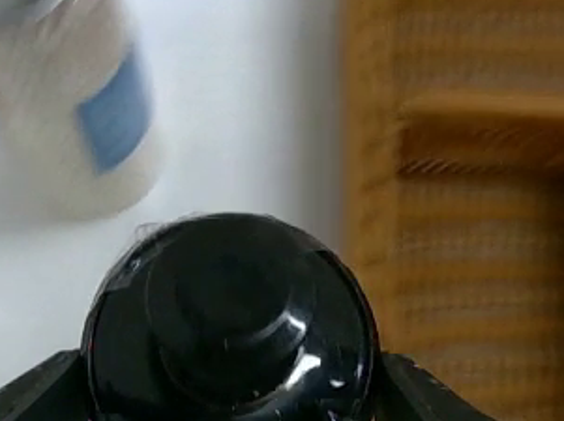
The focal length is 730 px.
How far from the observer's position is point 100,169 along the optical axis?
27.0cm

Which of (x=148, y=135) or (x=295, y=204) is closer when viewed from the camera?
(x=148, y=135)

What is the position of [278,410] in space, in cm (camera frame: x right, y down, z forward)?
(-0.1, 3.7, 13.1)

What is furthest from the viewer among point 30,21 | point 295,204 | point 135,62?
point 295,204

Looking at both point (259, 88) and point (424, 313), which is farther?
point (259, 88)

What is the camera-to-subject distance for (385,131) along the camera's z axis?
26.6cm

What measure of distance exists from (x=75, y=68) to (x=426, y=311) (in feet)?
0.541

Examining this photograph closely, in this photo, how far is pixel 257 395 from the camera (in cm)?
12.9

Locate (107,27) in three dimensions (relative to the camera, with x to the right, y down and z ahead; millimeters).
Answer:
(-50, -52, 213)

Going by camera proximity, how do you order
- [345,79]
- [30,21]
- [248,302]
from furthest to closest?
[345,79] > [30,21] > [248,302]

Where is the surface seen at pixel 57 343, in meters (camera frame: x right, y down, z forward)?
(-0.092, 0.054, 0.291)

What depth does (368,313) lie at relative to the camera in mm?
143

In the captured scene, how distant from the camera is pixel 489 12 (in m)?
0.347

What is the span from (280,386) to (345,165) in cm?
14.1

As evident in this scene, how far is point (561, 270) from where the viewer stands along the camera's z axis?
30.3 centimetres

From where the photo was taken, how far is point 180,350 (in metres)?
0.124

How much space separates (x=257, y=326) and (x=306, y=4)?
0.260 metres

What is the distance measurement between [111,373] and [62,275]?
177mm

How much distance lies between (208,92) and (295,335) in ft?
0.741

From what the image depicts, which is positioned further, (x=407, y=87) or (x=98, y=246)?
(x=407, y=87)

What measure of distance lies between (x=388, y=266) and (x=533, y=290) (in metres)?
0.085

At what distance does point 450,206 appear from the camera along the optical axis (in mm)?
312

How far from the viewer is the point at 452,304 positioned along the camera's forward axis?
29.7 centimetres
